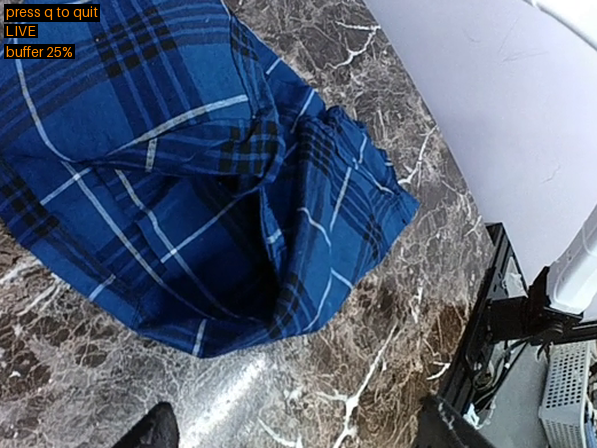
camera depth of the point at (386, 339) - 37.5 cm.
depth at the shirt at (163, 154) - 17.9 cm.
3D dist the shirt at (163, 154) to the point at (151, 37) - 6.2 cm.
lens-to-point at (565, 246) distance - 62.1 cm.
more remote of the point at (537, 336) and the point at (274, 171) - The point at (537, 336).
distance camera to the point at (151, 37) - 17.5 cm.
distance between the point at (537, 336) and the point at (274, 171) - 43.6 cm.
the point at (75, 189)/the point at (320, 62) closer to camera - The point at (75, 189).
